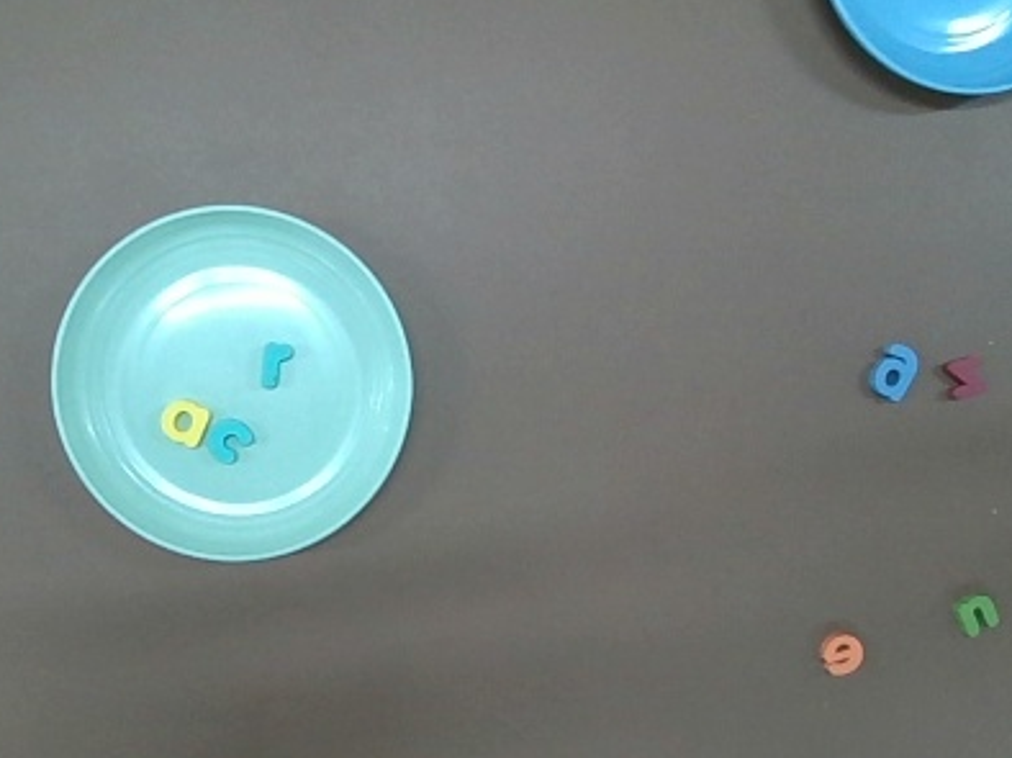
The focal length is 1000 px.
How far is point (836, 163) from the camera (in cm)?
60.6
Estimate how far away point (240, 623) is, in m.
0.590
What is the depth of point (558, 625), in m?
0.612
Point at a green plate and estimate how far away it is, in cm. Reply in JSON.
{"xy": [186, 307], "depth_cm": 56.4}
